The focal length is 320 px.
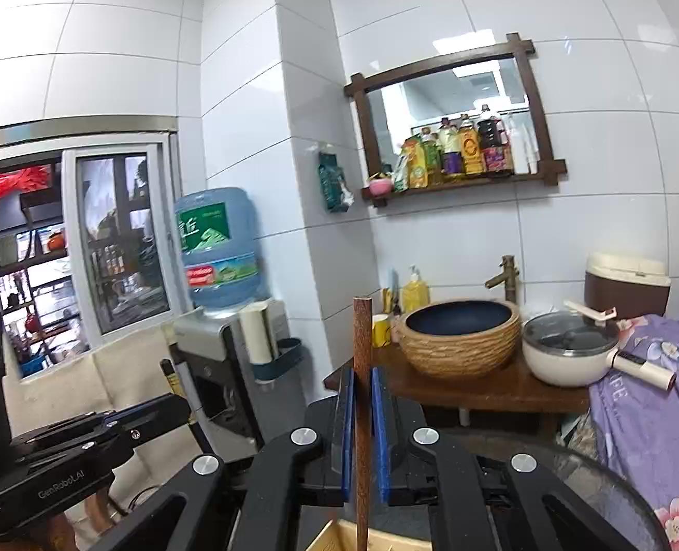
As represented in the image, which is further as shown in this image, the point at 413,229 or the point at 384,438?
the point at 413,229

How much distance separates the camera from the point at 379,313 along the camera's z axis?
50.39 inches

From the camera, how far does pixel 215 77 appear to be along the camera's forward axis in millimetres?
1097

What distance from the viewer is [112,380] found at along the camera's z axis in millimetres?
838

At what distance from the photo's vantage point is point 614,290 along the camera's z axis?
0.627 m

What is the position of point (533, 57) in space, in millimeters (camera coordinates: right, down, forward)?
(670, -799, 782)

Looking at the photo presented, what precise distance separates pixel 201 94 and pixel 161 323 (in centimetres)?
99.2

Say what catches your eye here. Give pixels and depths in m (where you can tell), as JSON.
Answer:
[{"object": "dark round glass table", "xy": [621, 495]}, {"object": "reddish-brown wooden chopstick", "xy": [362, 351], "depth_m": 0.122}]

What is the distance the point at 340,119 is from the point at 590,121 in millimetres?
947

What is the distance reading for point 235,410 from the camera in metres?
0.972

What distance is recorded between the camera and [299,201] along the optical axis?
0.973m

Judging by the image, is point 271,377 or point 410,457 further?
point 271,377

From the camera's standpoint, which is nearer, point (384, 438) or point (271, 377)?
point (384, 438)

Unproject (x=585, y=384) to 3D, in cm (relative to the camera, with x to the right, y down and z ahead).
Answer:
(59.9, 26.2, 57.3)

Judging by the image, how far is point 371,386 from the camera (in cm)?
11.8

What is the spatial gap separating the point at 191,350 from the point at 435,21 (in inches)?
61.07

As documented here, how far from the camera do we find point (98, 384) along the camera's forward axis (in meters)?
0.792

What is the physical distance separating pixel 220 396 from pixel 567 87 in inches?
64.94
